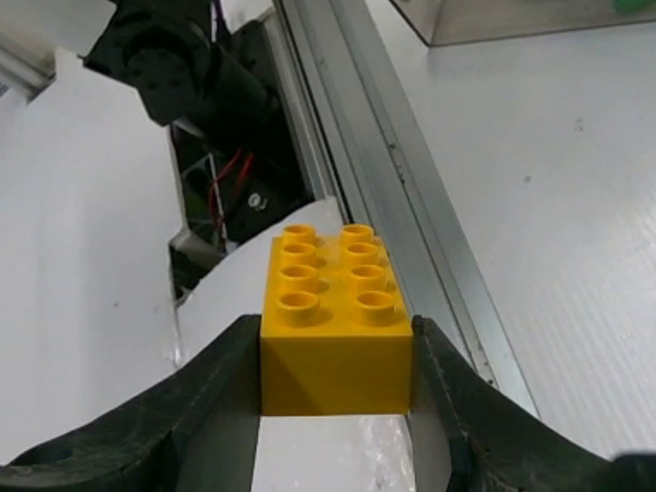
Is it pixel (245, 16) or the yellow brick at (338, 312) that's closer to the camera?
Closer: the yellow brick at (338, 312)
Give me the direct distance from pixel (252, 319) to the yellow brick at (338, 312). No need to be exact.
About 0.02 m apart.
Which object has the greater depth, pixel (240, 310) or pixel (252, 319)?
Pixel (240, 310), it's more distant.
